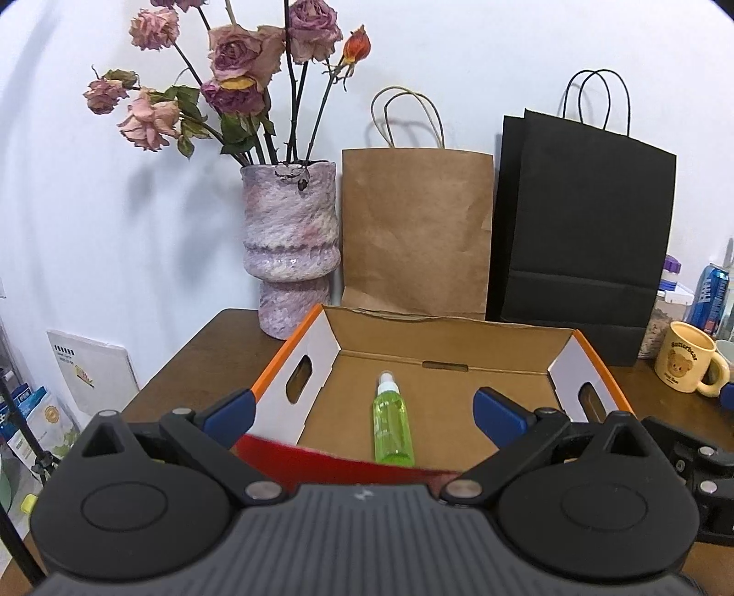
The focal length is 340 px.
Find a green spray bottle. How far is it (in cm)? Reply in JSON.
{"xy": [392, 420], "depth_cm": 29.9}
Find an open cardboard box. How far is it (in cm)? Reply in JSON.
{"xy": [450, 339], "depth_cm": 41.6}
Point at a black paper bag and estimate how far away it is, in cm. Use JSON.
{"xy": [581, 229], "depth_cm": 36.7}
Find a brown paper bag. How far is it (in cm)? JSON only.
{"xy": [415, 234], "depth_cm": 44.6}
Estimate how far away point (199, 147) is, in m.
0.494
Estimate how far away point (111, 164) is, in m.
0.515
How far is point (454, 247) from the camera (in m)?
0.440
